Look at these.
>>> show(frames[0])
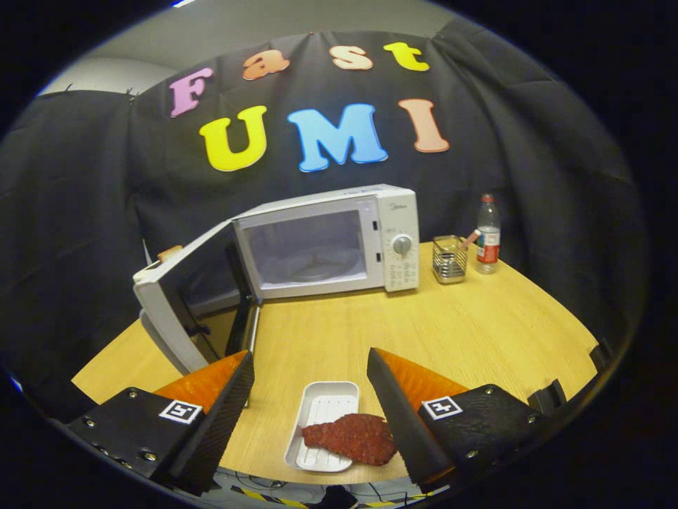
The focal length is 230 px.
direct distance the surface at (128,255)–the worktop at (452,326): 118.4 cm
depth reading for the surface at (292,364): 32.0 cm
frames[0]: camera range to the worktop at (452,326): 34.3 cm
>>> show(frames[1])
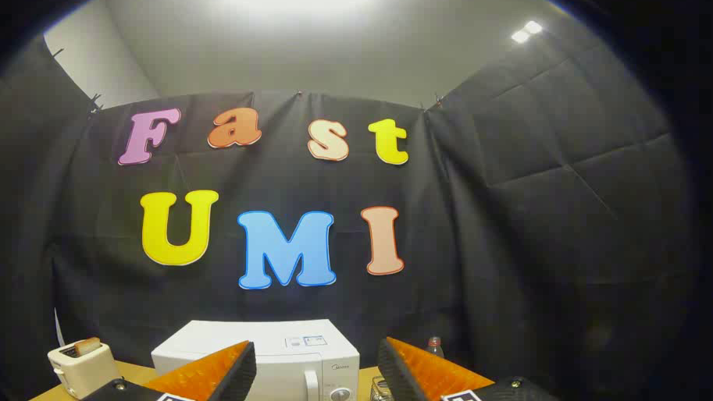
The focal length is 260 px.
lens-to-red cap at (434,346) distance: 46.2 cm
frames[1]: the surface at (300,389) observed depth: 31.5 cm
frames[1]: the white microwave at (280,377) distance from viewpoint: 31.2 cm
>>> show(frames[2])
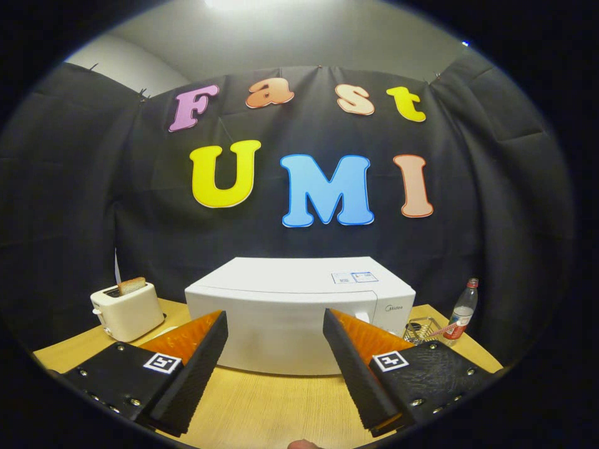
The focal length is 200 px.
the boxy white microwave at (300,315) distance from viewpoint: 27.1 cm
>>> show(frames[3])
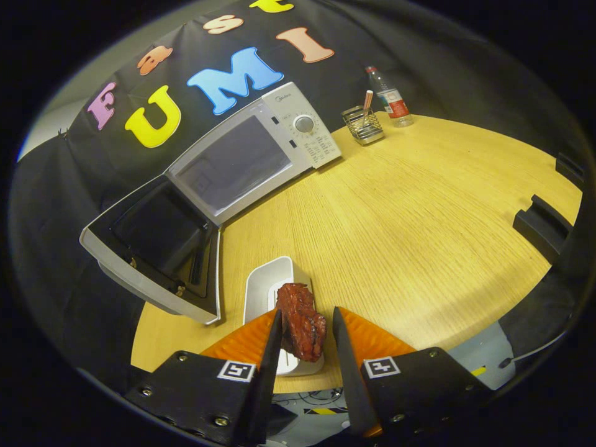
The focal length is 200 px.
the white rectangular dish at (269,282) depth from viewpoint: 25.0 cm
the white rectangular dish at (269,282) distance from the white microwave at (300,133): 33.2 cm
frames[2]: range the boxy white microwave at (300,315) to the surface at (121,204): 96.0 cm
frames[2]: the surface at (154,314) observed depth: 43.6 cm
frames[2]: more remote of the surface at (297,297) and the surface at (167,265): the surface at (167,265)
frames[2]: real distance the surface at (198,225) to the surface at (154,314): 41.4 cm
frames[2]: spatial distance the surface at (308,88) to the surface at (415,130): 53.2 cm
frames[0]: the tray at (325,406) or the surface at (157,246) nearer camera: the tray at (325,406)
